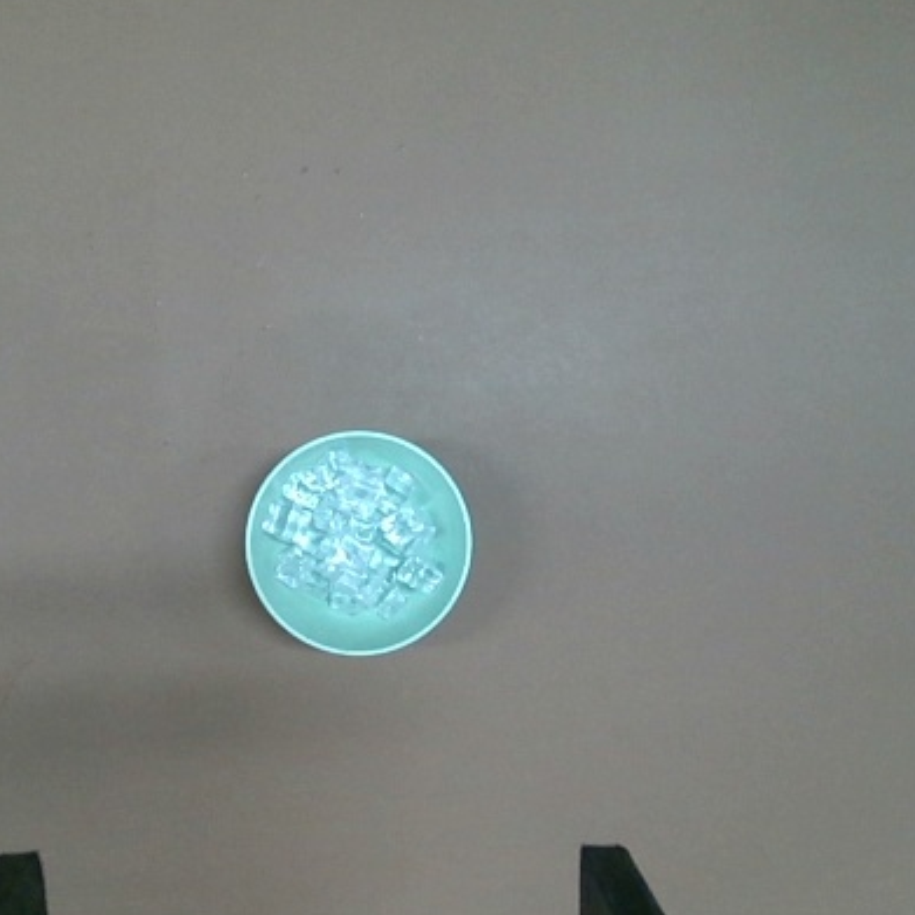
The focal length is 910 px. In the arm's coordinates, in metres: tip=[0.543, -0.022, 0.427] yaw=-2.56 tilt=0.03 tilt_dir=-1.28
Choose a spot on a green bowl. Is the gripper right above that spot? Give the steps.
Green bowl: pixel (307, 618)
Where the gripper would land: (343, 574)
Offset right in the image ≈ -0.023 m
Offset up in the image ≈ -0.027 m
Image right, in the arm's axes = (cos(yaw), sin(yaw)) = (cos(-2.56), sin(-2.56)) = (-0.836, -0.549)
Image up, in the arm's axes = (-sin(yaw), cos(yaw)) = (0.549, -0.836)
Move = offset right × image right + offset up × image up = -0.023 × (-0.836, -0.549) + (-0.027) × (0.549, -0.836) = (0.004, 0.035) m
Goal = tip + move = (0.543, -0.022) + (0.004, 0.035) = (0.547, 0.013) m
Distance to move = √(0.004² + 0.035²) = 0.035 m
Lined up (within 0.02 m)? 0.035 ≥ 0.02, so no
